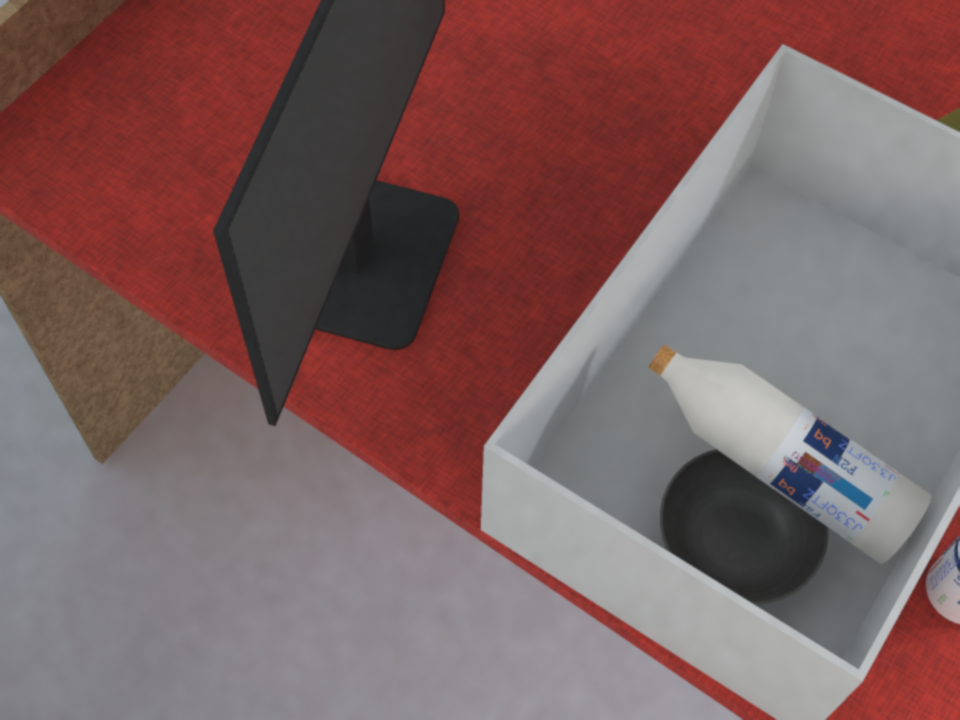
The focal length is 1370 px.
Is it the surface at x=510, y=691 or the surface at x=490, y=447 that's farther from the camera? The surface at x=510, y=691
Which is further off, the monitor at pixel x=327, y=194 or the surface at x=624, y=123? The surface at x=624, y=123
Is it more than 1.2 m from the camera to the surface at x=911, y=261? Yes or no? Yes
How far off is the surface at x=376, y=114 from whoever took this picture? 1.48 m
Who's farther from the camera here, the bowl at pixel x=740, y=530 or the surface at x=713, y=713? The surface at x=713, y=713
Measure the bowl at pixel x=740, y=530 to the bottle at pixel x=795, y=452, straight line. 0.14 m
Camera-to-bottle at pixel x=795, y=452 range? 1.39 m
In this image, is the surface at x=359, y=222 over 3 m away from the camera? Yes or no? No
